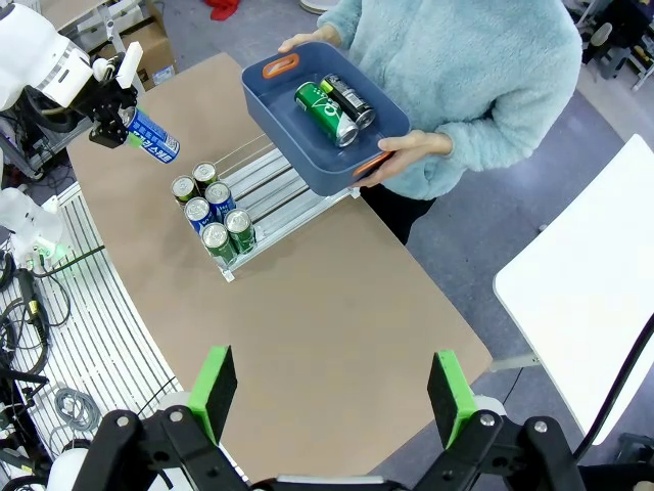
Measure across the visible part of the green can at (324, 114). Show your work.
True size: about 5.1 cm
Edges: (316, 122), (337, 103)
Apparent size = sqrt((337 - 316)^2 + (122 - 103)^2) = 28 px
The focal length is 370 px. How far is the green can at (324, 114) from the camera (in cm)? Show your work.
Distance from the camera = focal length * true size / apparent size = 370 * 5.1 / 28 = 67.4 cm
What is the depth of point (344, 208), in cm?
87.7
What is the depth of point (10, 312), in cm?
84.0
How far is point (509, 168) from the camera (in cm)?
204.7
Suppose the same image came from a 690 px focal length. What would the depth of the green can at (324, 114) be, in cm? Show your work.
Distance from the camera = focal length * true size / apparent size = 690 * 5.1 / 28 = 125.7 cm
